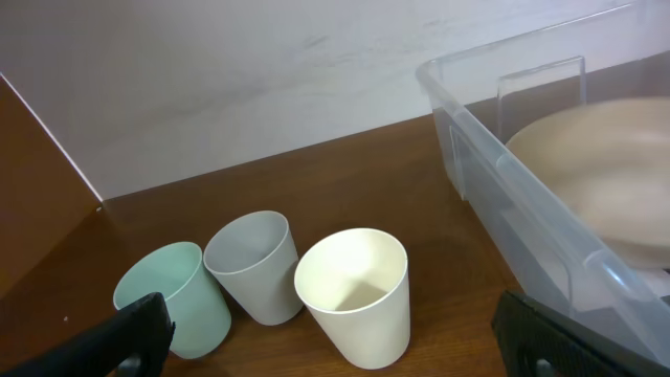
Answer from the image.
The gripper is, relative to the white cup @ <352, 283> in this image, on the left.
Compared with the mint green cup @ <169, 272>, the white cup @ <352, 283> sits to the right in the photo.
